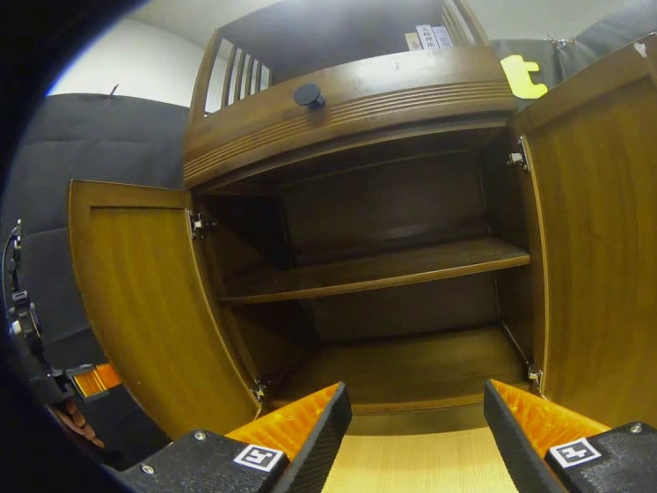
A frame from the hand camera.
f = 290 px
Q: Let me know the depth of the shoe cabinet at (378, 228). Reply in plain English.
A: Maybe 0.735 meters.
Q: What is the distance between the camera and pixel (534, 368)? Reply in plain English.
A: 0.333 meters from the camera.
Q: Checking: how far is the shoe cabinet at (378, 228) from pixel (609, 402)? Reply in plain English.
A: ~0.665 meters
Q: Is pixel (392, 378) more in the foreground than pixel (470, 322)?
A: Yes
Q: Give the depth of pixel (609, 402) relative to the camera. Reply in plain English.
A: About 0.129 meters from the camera.
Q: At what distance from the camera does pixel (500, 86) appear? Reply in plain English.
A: The depth is 0.271 meters.
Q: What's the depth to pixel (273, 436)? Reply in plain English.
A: 0.091 meters, roughly.
